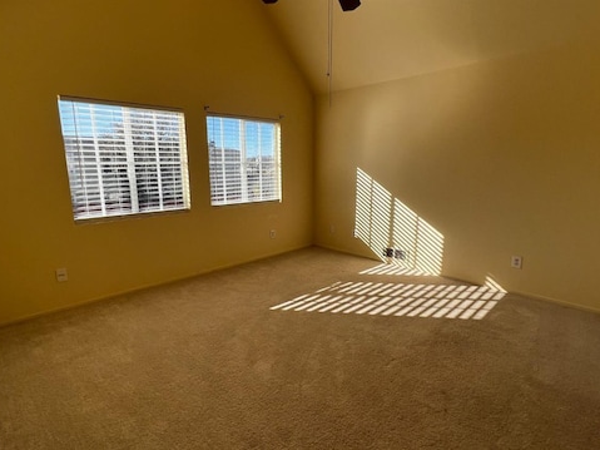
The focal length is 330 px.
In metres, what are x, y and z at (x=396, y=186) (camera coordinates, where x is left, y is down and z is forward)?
(-1.17, -0.48, 4.06)

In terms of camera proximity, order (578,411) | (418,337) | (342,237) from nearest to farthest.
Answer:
(578,411)
(418,337)
(342,237)

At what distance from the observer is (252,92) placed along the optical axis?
402cm

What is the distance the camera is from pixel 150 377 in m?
1.97

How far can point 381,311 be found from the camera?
290 centimetres

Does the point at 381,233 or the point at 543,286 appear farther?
the point at 381,233

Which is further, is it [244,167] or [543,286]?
[244,167]

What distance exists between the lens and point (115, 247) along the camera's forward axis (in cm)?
316

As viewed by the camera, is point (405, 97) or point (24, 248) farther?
point (405, 97)

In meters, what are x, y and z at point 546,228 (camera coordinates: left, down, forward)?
(-2.22, 0.03, 3.04)

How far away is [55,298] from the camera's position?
9.37 feet

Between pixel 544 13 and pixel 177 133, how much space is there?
3389mm

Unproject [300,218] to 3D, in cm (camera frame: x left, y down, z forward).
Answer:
(1, -10, 497)

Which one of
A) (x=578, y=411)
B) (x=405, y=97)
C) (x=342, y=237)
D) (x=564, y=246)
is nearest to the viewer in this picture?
(x=578, y=411)

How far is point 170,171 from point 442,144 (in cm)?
293

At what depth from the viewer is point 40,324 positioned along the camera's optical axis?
263 centimetres

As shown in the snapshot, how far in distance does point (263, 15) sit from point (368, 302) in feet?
11.7

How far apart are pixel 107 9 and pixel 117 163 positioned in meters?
1.34

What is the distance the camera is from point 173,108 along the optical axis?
11.0 feet

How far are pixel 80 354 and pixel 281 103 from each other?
354 cm

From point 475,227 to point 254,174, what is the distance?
104 inches

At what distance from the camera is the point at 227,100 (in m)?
3.79

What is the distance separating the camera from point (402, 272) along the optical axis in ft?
13.0
